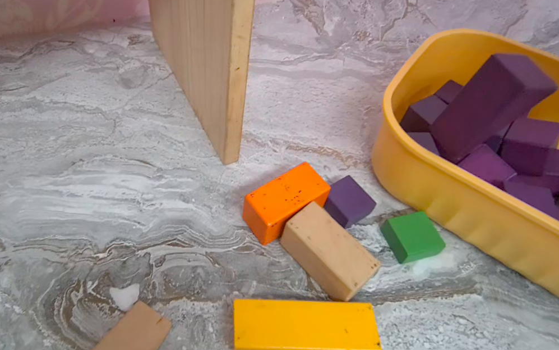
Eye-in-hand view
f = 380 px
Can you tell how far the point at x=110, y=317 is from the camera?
9.4 inches
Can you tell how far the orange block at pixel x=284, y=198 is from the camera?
11.1 inches
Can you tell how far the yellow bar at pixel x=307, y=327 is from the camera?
9.7 inches
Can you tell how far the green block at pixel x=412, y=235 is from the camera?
11.8 inches
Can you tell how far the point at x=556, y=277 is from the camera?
11.1 inches
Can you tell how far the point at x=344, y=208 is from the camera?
12.0 inches
